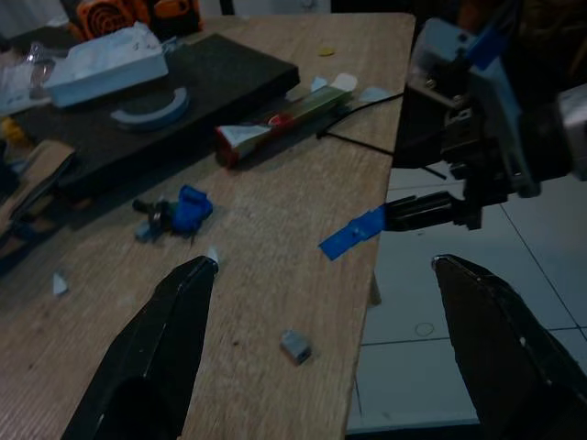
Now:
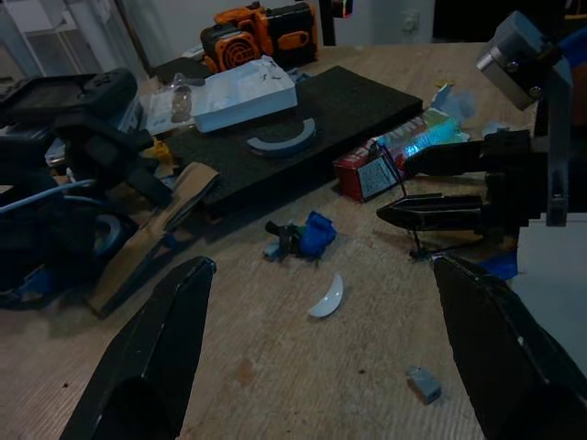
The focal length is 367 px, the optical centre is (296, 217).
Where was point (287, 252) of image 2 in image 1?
[161, 231]
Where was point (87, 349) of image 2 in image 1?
out of view
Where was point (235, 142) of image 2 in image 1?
[98, 116]
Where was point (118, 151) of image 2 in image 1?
out of view
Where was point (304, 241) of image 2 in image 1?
[177, 217]
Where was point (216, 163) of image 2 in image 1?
[76, 141]
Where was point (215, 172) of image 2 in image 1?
[72, 150]
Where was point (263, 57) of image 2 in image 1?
[136, 24]
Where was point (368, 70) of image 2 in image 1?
[253, 39]
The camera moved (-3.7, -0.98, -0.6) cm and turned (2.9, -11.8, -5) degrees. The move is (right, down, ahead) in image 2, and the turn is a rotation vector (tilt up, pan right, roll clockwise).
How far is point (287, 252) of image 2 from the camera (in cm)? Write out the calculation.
Same point in image 1: (161, 231)
Lens distortion: small
Without the rotation = (161, 231) rotated by (-2.9, 11.8, 5) degrees = (240, 240)
Disparity in x = 240 - 287 = -47 px
Pixels from centre = 240 - 296 = -56 px
Depth = (focal length · move right - pixels from centre · move ahead) / disparity = (367 · (-3.7) - (-56) · (-0.6)) / (-47) = (-1357.9 - 33.6) / (-47) = -1391.5 / (-47) = 29.6 cm
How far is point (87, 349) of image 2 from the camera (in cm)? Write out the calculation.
Same point in image 1: out of view, so can't triangulate
Depth by eye ≈ 25.7 cm
